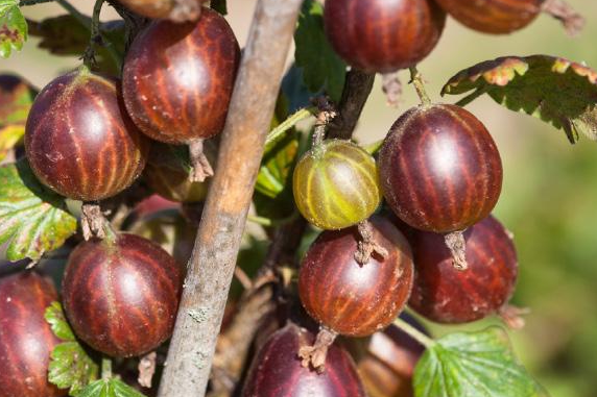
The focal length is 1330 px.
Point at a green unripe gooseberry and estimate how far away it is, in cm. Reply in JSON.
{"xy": [336, 184], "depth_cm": 20.3}
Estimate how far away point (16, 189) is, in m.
0.227
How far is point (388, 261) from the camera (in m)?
0.214
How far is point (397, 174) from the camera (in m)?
0.205
